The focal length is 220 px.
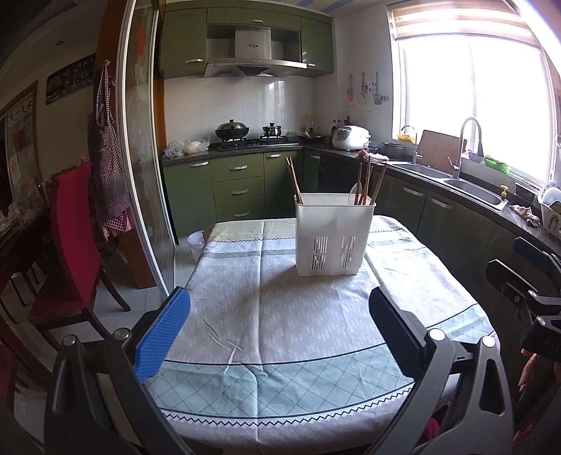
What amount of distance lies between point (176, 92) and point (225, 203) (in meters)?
1.335

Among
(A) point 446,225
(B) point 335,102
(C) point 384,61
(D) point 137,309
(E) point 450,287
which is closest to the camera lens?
(E) point 450,287

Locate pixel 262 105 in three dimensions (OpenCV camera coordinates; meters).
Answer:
(-0.183, -1.389, 2.135)

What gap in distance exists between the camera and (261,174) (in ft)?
6.314

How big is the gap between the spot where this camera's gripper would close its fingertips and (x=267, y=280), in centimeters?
31.2

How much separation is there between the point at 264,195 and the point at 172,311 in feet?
6.505

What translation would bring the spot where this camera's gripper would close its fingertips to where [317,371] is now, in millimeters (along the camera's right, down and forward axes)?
(55, 164, 122)

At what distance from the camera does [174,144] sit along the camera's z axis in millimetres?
1711

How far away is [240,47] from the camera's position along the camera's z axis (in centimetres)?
148.6

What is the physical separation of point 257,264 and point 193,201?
4.996 feet

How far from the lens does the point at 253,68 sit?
164.8 cm

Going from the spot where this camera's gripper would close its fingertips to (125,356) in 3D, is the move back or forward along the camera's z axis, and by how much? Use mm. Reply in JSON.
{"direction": "back", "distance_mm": 76}

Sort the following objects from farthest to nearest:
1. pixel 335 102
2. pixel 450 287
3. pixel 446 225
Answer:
pixel 335 102 → pixel 446 225 → pixel 450 287

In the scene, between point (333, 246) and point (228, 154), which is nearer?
point (333, 246)

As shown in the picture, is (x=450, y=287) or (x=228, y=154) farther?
(x=228, y=154)

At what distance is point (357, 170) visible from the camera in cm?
136.7

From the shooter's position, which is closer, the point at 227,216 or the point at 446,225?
the point at 446,225

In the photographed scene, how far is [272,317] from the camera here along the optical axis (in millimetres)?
346

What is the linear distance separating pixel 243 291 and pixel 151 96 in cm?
161.4

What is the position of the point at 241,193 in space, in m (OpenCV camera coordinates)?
(-0.345, -0.329, 1.940)

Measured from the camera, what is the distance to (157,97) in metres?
1.438

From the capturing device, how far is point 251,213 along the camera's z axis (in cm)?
207.6

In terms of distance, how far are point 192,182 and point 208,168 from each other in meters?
0.185

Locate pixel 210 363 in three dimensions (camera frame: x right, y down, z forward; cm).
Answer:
(-10.1, 19.8, 26.3)

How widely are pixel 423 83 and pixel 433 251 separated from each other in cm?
143.5

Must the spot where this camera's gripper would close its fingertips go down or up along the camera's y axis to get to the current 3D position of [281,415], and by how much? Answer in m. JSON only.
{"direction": "down", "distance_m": 0.196}

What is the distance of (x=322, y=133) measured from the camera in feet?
7.063
